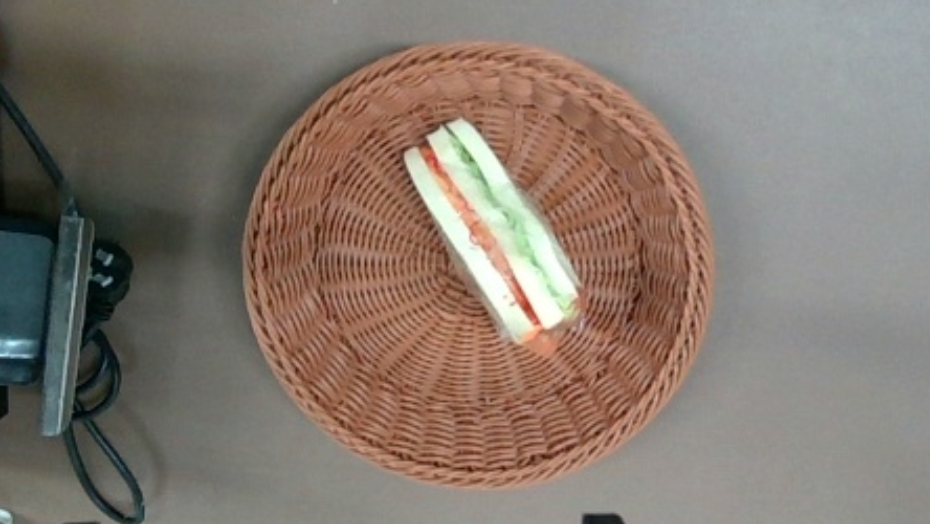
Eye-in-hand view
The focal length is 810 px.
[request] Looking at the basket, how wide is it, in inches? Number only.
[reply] 11.4
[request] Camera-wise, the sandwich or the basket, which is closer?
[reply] sandwich
